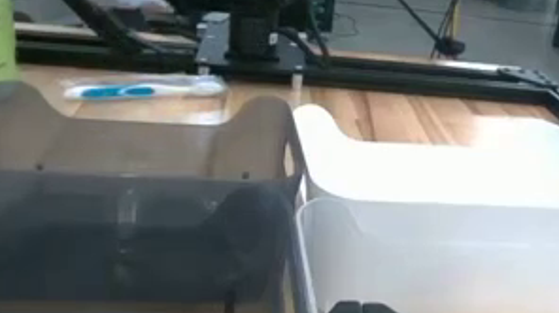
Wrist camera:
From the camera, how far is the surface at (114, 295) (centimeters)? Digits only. 33.1
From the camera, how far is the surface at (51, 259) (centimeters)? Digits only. 31.9
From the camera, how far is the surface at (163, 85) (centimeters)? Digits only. 69.2
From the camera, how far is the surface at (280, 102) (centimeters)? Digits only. 42.3
